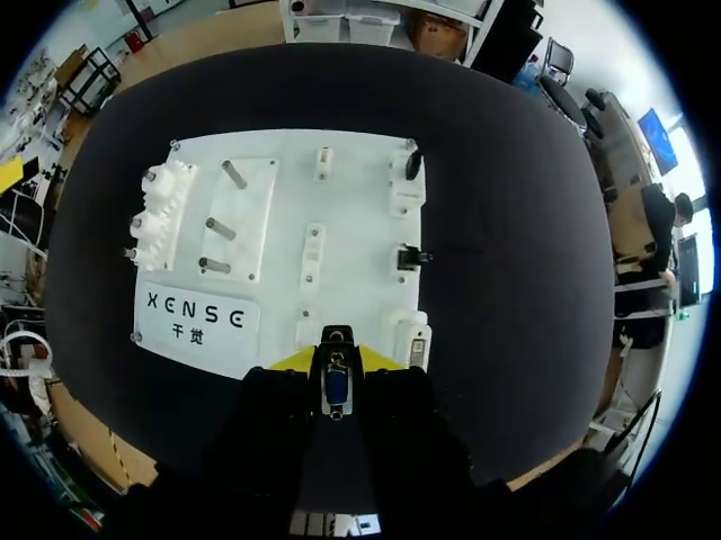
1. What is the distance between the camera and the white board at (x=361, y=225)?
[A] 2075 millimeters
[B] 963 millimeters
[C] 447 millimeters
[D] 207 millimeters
[D]
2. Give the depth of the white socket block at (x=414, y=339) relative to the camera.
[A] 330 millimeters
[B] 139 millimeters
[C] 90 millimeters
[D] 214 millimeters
[B]
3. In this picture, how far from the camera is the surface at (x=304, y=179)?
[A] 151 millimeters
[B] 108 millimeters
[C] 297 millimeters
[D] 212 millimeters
[D]
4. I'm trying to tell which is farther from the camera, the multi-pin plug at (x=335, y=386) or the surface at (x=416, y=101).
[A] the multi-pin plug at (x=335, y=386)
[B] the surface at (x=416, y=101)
[B]
